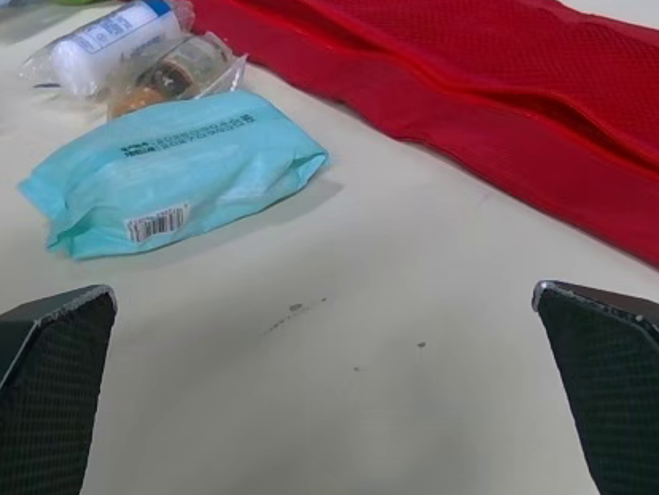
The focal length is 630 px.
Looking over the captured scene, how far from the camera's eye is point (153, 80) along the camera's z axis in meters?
0.255

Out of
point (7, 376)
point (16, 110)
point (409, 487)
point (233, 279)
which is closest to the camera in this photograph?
point (7, 376)

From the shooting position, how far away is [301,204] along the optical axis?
0.753 ft

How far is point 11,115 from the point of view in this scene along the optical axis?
0.874 feet

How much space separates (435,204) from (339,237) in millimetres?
40

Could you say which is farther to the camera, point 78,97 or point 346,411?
point 78,97

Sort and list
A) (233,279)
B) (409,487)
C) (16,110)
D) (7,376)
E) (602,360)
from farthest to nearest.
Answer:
(16,110) → (233,279) → (409,487) → (602,360) → (7,376)

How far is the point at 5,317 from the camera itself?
7.5 cm

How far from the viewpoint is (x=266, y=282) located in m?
0.197

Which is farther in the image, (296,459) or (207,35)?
(207,35)

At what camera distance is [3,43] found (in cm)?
32.2

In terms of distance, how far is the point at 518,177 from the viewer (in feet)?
0.792

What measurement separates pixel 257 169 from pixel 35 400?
6.12 inches

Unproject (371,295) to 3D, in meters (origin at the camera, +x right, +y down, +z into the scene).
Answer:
(0.013, 0.015, 0.194)

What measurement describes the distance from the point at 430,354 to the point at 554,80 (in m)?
0.170

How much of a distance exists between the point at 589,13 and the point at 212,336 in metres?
0.317

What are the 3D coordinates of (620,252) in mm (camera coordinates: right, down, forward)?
(96, 2, 218)

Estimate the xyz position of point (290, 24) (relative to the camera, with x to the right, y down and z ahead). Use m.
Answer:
(-0.021, -0.118, 0.334)

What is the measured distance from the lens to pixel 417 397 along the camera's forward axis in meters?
0.163

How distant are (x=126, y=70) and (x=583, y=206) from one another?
194 millimetres

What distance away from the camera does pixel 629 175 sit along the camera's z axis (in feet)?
0.808

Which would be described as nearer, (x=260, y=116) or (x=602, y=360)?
(x=602, y=360)

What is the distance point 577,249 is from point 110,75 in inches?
7.93
